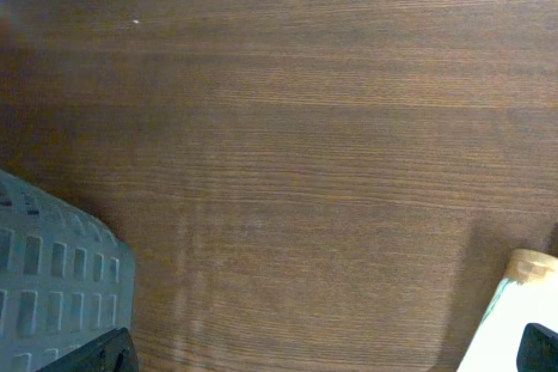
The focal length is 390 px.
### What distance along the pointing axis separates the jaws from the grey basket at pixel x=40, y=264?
137mm along the approach axis.

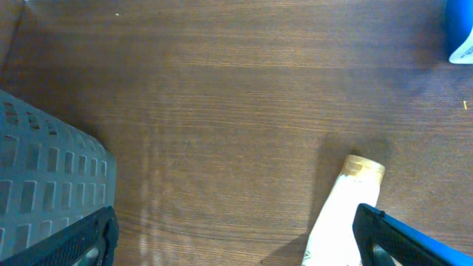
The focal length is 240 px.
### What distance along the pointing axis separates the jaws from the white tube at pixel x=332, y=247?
135mm along the approach axis.

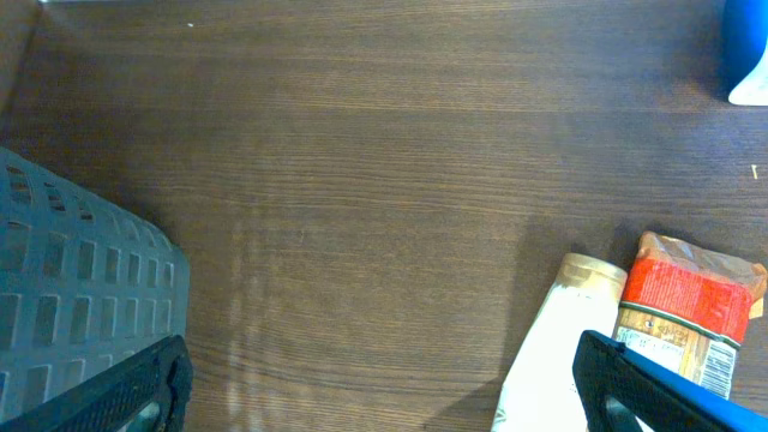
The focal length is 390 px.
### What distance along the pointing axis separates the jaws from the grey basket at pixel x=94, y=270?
133mm along the approach axis.

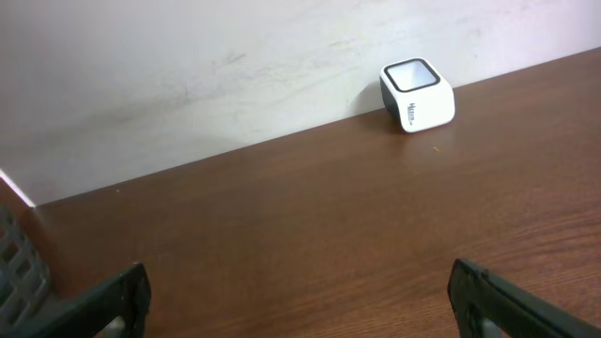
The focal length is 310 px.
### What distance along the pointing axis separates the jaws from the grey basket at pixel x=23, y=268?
167mm along the approach axis.

